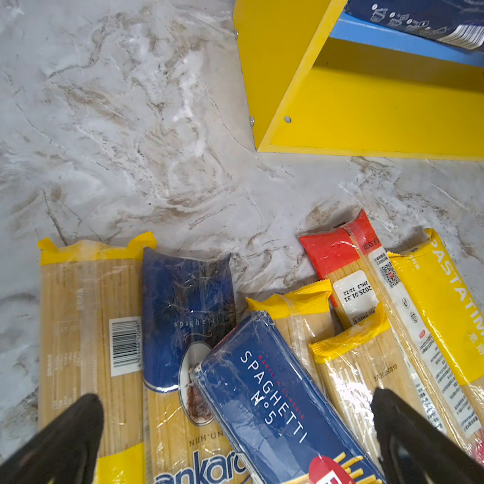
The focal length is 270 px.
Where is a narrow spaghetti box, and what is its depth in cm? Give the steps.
Pixel: (275, 410)
Edge pixels: (238, 456), (323, 394)
Size in the image = √((323 - 238)² + (456 - 394)²) = 105 px
Actual size ≈ 7.4 cm
Distance = focal length · actual size / size in the image = 270 · 7.4 / 105 = 19.0 cm
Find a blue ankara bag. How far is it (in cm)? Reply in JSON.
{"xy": [188, 301], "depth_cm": 22.6}
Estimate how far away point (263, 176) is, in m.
0.314
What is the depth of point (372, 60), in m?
0.408
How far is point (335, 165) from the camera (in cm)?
34.9
